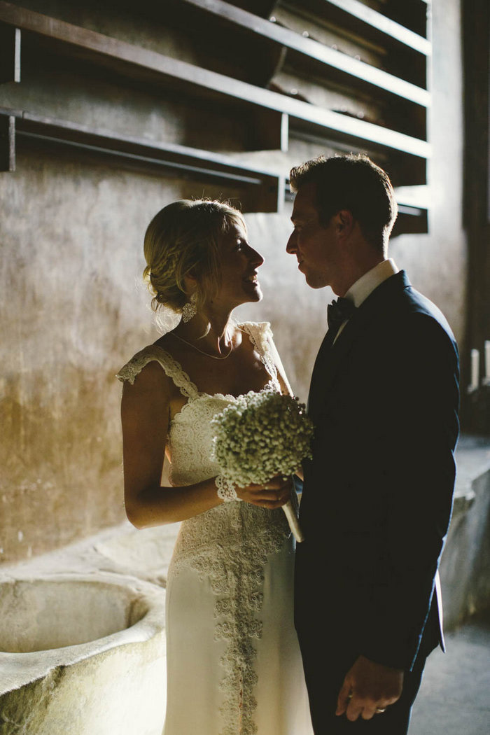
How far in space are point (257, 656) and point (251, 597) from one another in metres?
0.15

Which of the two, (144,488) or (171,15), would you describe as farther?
(171,15)

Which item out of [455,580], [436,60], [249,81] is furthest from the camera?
[436,60]

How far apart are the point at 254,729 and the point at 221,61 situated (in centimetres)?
315

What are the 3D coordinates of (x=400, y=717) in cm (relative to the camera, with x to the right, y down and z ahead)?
(36, 81, 158)

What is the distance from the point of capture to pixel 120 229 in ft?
10.5

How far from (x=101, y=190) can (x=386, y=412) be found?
6.78 feet

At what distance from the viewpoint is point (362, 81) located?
14.1 feet

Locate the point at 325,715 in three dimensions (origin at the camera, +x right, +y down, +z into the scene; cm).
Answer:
(19, 82, 162)

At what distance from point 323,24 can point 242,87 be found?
177 cm

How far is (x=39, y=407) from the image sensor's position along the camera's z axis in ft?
9.50

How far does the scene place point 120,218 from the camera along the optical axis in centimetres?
320

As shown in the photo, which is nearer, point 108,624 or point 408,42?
point 108,624

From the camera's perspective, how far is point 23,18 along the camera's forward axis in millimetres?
2316

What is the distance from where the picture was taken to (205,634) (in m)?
1.82

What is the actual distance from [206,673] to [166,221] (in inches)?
48.4

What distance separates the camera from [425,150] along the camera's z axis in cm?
479

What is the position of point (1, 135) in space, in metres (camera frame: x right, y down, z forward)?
(-0.86, -0.82, 2.43)

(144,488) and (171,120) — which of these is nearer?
(144,488)

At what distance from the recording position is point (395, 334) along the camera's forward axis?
1.50 meters

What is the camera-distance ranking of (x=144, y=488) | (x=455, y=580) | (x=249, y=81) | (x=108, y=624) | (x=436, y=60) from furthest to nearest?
(x=436, y=60)
(x=455, y=580)
(x=249, y=81)
(x=108, y=624)
(x=144, y=488)

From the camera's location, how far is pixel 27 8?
8.73 ft

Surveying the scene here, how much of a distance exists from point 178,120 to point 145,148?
61cm
